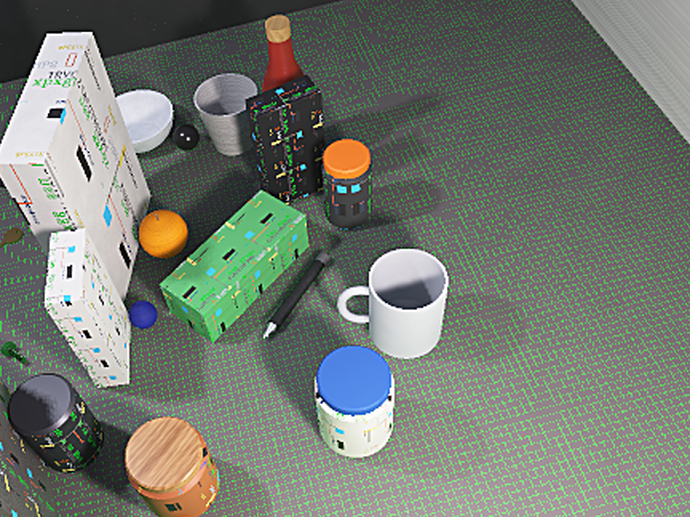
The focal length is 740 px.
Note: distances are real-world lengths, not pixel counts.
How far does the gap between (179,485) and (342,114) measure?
65.0 centimetres

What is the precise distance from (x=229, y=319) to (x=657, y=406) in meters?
0.50

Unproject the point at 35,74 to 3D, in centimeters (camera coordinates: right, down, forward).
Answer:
(-34.2, -20.5, 79.9)

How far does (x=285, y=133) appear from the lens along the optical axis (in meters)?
0.94

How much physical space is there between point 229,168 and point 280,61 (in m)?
0.21

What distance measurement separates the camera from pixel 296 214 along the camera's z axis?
0.94 meters

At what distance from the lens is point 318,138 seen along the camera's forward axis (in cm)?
98.0

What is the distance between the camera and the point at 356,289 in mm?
844

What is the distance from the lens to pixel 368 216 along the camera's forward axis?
1.00m

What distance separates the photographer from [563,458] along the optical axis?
810mm

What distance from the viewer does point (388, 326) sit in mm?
841

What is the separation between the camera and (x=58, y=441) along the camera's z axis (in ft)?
2.43

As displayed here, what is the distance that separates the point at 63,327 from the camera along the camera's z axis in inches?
30.05

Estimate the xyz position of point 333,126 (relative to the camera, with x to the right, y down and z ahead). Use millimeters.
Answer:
(-20, -198, 1135)

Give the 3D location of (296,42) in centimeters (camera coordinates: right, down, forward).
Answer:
(-8.4, -36.3, 126.3)

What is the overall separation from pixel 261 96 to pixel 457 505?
0.53 metres

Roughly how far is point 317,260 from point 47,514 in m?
0.44
